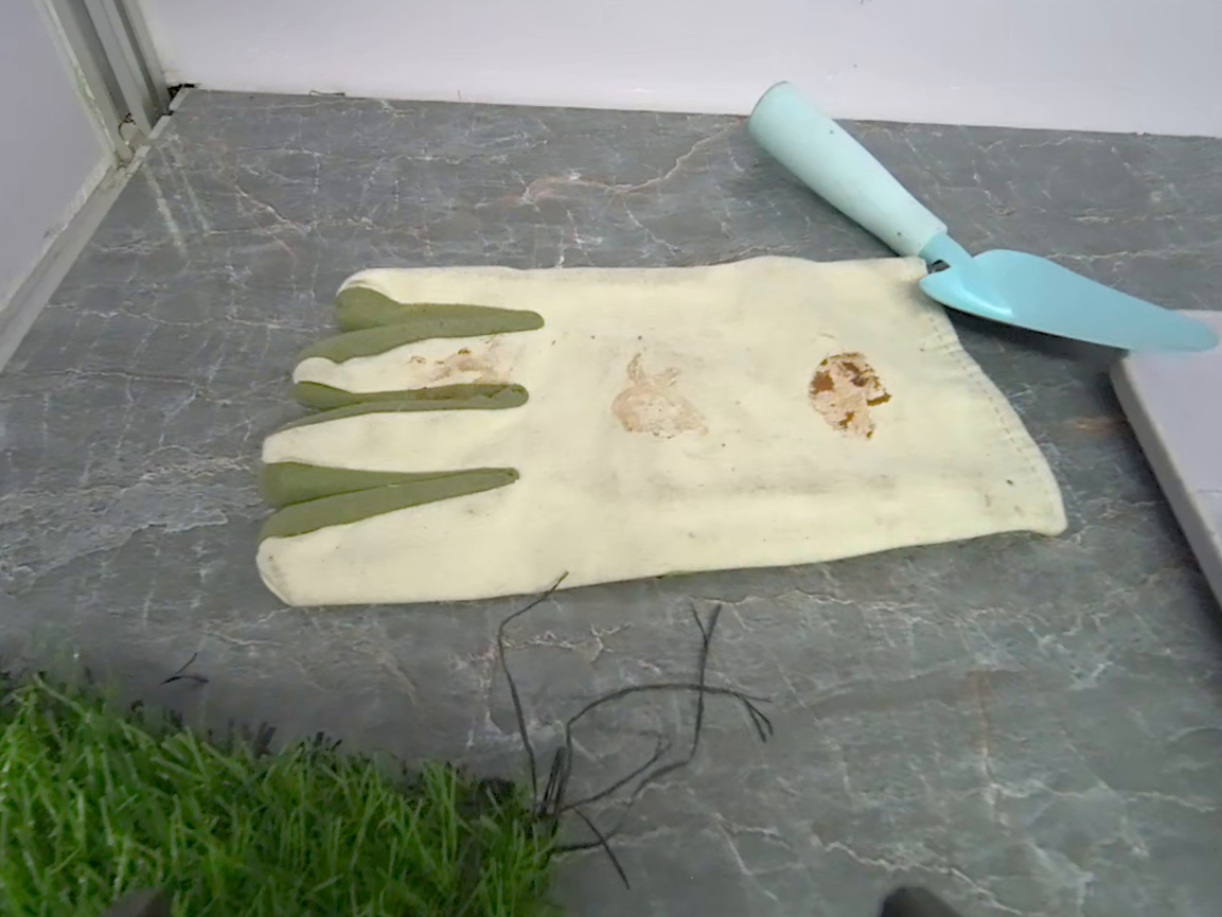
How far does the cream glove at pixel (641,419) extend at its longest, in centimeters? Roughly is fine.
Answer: Approx. 26 centimeters
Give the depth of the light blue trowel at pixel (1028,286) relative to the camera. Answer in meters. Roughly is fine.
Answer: Approx. 0.29 meters
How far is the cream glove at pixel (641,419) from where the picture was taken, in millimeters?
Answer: Approx. 249 millimeters
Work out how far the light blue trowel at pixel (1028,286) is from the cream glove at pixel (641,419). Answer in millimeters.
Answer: Approx. 175 millimeters
